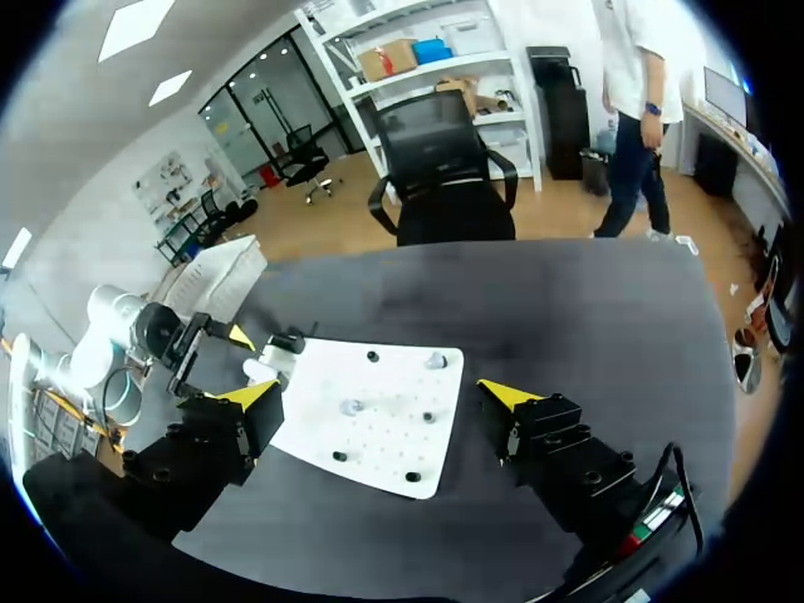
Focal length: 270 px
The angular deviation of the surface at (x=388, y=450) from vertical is 89 degrees.
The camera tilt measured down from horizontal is 46 degrees.
